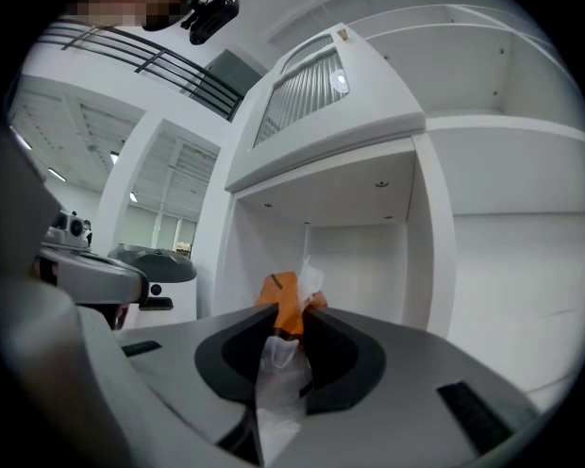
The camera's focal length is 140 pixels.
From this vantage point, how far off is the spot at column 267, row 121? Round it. Approximately 20 centimeters.
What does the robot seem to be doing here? It seems to be moving a gripped item near an open, empty cabinet compartment, perhaps to put it inside.
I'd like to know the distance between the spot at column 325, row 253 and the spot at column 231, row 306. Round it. Just about 25 centimeters.
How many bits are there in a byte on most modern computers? Eight
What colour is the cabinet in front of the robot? White
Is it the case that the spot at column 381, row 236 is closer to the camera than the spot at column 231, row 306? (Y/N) N
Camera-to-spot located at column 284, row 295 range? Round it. Close to 11 centimeters.
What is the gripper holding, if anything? An orange and translucent white packet-like item
